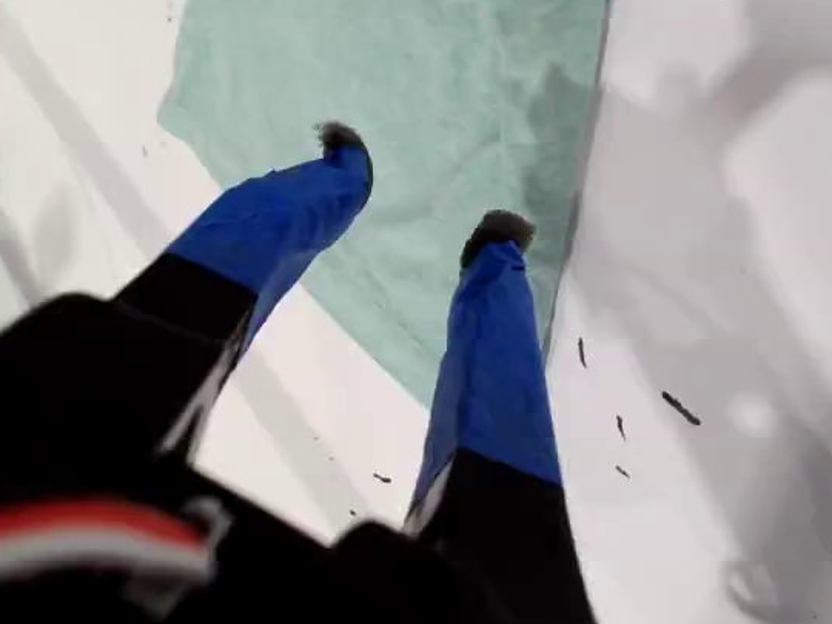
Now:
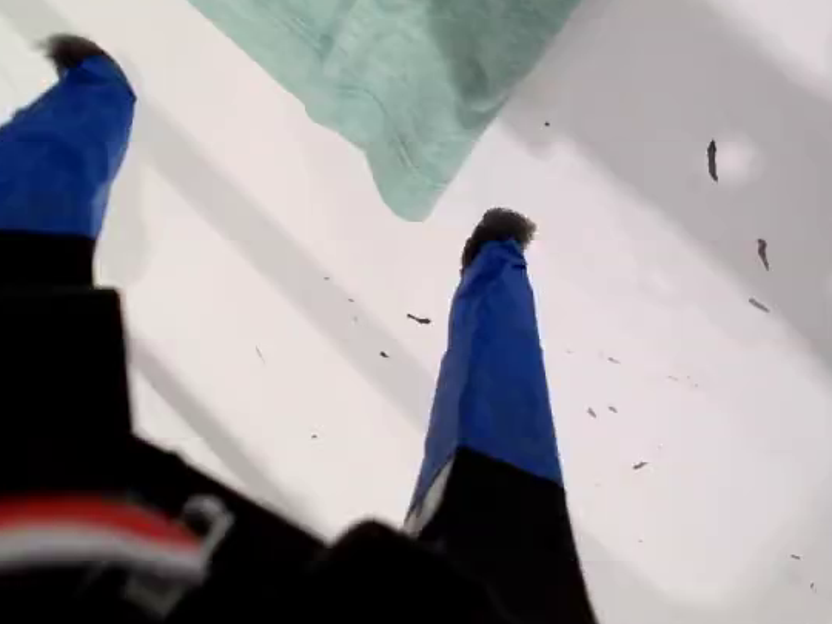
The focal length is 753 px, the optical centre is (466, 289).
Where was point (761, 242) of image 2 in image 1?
[619, 418]
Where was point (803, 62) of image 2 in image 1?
[635, 292]
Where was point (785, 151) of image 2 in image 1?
[629, 351]
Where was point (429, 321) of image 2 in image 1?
[390, 480]
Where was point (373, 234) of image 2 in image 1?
[356, 404]
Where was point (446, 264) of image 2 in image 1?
[407, 429]
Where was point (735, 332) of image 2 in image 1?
[607, 491]
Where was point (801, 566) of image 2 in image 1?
out of view
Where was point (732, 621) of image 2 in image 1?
out of view
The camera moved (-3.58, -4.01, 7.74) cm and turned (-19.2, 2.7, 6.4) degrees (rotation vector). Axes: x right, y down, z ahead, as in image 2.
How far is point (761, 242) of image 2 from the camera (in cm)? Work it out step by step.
Same point in image 1: (619, 418)
Lens distortion: small
Without the rotation = (619, 418) rotated by (19.2, -2.7, -6.4) degrees = (582, 148)
Shift in x = 582 - 761 = -179 px
Pixels from centre = 582 - 466 = 116 px
Depth = (focal length · move right - pixels from centre · move ahead) / shift = (753 · (-3.58) - 116 · 7.74) / (-179) = (-2695.74 - 897.84) / (-179) = -3593.58 / (-179) = 20.1 cm
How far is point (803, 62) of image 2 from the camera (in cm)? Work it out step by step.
Same point in image 1: (635, 292)
Lens distortion: small
Without the rotation = (635, 292) rotated by (19.2, -2.7, -6.4) degrees = (592, 13)
Shift in x = 592 - 803 = -211 px
Pixels from centre = 592 - 466 = 126 px
Depth = (focal length · move right - pixels from centre · move ahead) / shift = (753 · (-3.58) - 126 · 7.74) / (-211) = (-2695.74 - 975.24) / (-211) = -3670.98 / (-211) = 17.4 cm
